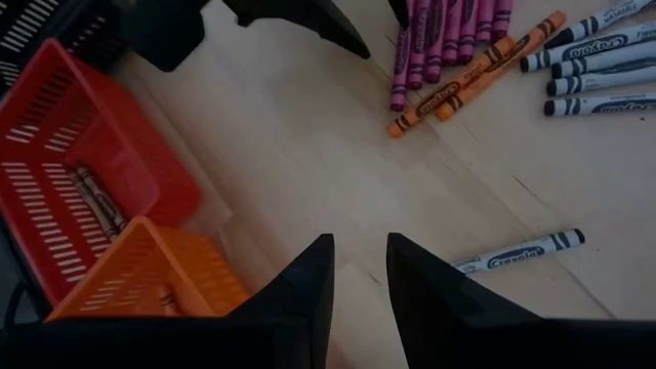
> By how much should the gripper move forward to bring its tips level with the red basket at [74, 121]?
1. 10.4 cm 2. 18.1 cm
2
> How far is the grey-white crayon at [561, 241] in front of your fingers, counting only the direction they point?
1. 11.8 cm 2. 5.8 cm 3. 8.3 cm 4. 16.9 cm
2
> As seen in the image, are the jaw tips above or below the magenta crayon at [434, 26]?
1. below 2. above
1
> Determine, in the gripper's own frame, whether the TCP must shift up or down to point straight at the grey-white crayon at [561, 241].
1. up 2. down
2
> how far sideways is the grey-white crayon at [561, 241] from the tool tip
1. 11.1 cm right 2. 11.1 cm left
1
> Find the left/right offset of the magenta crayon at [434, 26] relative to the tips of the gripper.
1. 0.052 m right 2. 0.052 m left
1
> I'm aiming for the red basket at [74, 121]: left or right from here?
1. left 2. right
1
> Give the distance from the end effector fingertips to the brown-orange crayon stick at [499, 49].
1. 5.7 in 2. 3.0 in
1
